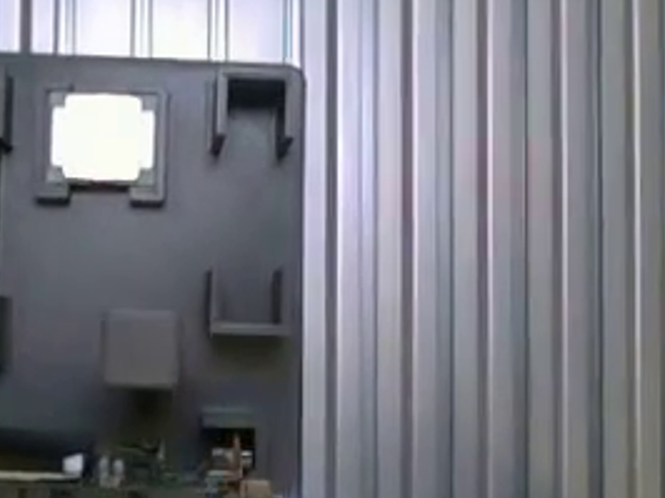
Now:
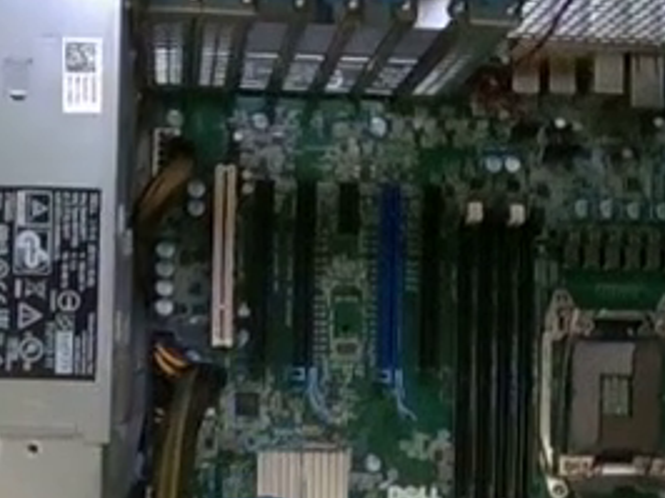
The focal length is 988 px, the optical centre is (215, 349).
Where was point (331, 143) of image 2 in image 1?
out of view
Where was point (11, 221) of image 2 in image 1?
out of view
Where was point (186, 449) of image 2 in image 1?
out of view
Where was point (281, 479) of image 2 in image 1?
out of view
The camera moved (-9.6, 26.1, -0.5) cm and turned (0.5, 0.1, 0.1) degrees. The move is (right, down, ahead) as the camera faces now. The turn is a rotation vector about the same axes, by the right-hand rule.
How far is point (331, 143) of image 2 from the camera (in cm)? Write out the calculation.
Same point in image 1: out of view, so can't triangulate
Depth by eye ≈ 48.4 cm
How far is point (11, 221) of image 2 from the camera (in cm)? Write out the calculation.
Same point in image 1: out of view, so can't triangulate
Depth by eye ≈ 32.8 cm
